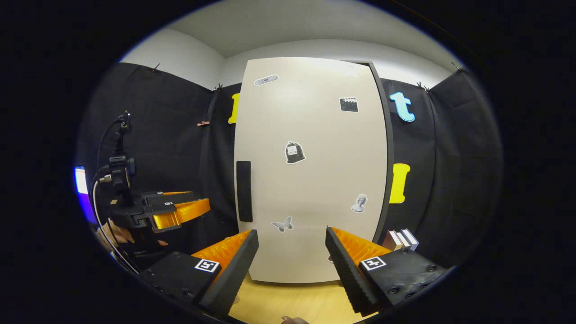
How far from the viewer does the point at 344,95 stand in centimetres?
28.4

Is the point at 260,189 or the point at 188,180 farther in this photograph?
the point at 188,180

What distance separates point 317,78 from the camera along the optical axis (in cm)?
29.0

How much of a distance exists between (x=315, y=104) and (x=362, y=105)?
0.110 m

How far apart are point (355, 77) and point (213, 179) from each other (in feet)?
3.327

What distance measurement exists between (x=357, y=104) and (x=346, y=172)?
0.584 feet

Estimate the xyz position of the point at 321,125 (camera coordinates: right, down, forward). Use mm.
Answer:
(67, -96, 290)

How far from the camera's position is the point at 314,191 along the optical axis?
0.960 feet

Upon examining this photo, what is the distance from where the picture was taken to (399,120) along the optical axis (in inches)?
26.00

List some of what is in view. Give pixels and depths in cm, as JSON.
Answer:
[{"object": "cabinet door", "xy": [311, 171], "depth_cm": 29.3}]

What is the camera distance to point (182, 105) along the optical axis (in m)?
0.738

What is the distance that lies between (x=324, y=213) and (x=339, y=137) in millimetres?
187

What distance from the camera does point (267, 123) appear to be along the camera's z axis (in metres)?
0.300

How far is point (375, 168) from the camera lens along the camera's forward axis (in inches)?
10.67

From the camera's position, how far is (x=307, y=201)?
0.294 metres

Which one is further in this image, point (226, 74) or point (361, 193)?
point (226, 74)

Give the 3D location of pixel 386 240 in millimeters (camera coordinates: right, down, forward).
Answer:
(442, 387, 462)

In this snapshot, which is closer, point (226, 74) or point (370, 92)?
point (370, 92)
